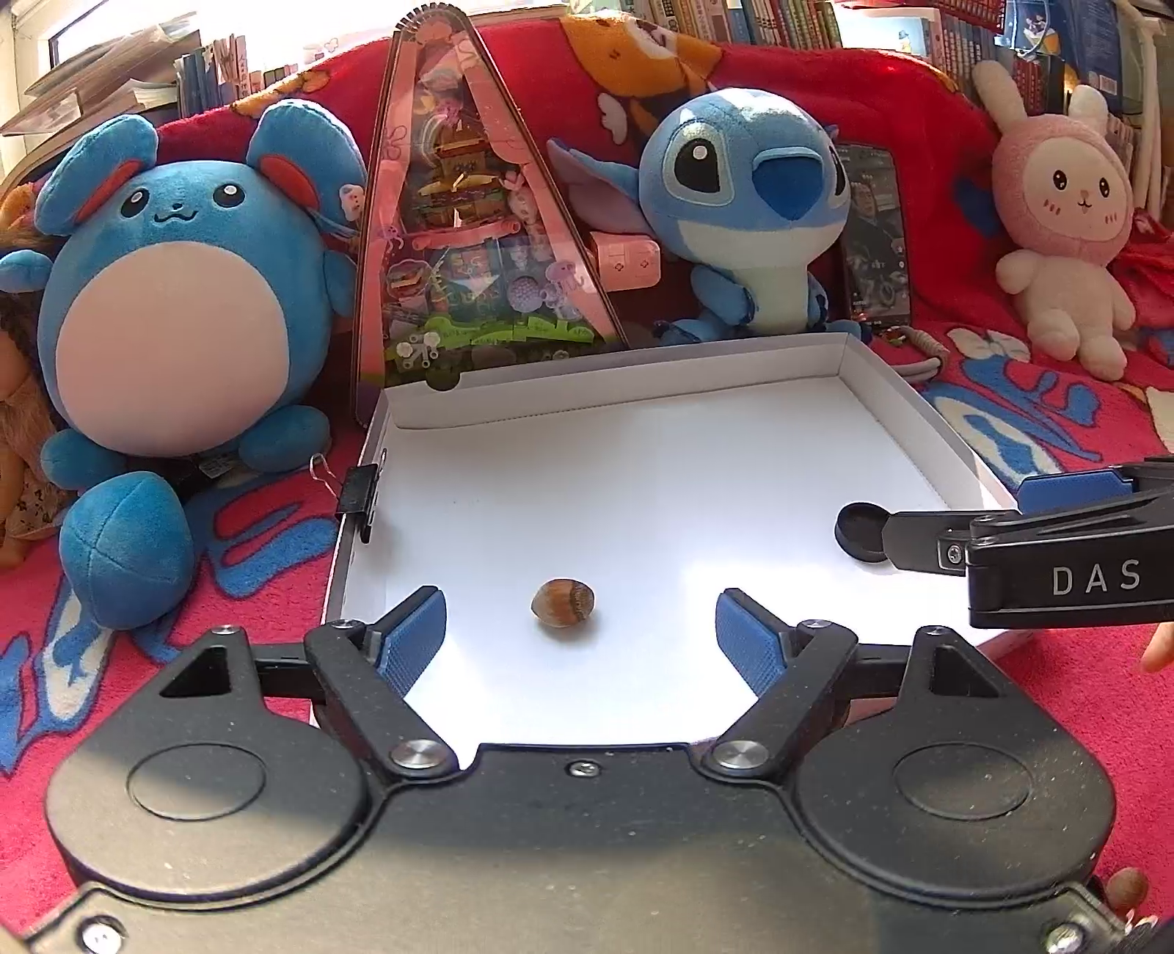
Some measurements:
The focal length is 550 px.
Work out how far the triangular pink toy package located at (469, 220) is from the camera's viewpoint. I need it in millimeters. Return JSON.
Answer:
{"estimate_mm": 280}
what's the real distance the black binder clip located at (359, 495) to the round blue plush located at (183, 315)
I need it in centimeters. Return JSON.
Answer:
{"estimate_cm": 13.9}
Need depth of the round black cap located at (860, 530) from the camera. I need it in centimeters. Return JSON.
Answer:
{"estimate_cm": 23.1}
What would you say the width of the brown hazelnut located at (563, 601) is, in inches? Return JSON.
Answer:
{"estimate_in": 0.9}
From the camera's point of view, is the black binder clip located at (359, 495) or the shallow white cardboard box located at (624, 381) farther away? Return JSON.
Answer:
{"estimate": "shallow white cardboard box"}
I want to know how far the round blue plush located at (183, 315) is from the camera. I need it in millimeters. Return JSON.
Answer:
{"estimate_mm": 218}
